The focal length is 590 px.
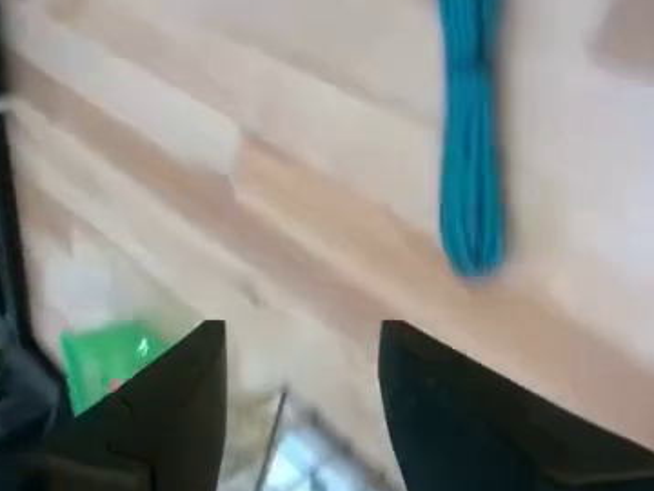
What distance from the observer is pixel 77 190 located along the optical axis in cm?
46.2

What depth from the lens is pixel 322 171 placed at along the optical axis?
0.951 ft

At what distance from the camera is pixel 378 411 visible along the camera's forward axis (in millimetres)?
325

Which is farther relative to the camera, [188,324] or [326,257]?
[188,324]

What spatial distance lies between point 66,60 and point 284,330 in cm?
24.9

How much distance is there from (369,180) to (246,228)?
3.82 inches

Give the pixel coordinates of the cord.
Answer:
(465, 95)

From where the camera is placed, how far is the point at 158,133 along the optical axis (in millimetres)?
362

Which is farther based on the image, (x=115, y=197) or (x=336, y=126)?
(x=115, y=197)

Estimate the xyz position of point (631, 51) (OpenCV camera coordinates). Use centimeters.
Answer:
(9.3, -6.0, 19.3)

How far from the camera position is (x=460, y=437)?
0.077 metres

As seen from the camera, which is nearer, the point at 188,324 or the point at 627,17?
the point at 627,17

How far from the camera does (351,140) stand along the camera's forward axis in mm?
272

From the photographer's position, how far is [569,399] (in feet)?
0.819

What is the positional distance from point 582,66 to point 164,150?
0.246 metres

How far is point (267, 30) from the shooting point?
0.912 feet

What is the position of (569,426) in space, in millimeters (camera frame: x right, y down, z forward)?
(27, 20, 70)
